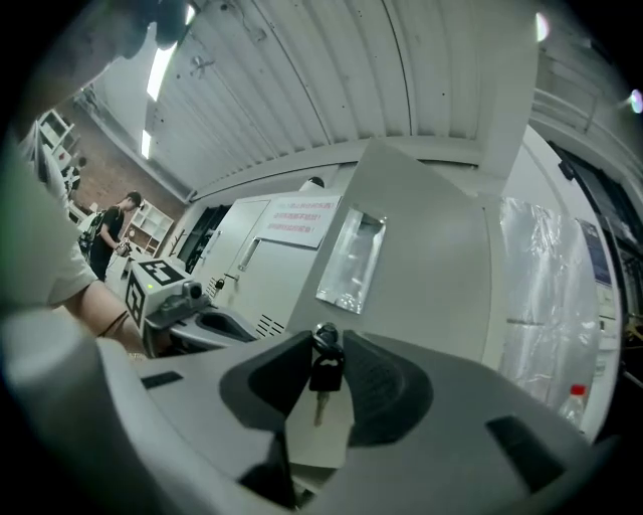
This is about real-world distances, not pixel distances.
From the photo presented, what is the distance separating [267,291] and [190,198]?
519.1 cm

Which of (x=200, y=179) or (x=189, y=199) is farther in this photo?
(x=189, y=199)

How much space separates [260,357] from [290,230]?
32.3cm

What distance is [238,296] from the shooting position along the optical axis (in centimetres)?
33.4

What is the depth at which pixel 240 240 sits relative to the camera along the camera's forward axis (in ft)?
1.457

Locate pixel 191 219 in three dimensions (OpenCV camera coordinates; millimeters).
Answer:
(-3335, -900, 2999)

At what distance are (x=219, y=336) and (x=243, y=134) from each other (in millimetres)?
2138

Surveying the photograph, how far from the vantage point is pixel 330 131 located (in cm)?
112.8

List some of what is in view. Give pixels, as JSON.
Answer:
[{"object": "black key", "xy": [324, 374]}]

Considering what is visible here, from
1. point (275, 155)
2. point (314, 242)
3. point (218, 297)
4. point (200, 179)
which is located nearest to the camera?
point (314, 242)

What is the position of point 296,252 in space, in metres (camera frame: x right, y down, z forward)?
(-0.062, -0.006, 0.324)

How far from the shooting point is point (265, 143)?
1442 mm

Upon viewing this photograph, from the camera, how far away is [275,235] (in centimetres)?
37.4

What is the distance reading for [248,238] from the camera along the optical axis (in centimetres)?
42.8

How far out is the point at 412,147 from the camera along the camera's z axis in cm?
86.0

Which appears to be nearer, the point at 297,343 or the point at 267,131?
the point at 297,343

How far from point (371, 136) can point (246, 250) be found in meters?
1.335

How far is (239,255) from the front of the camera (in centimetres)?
40.6
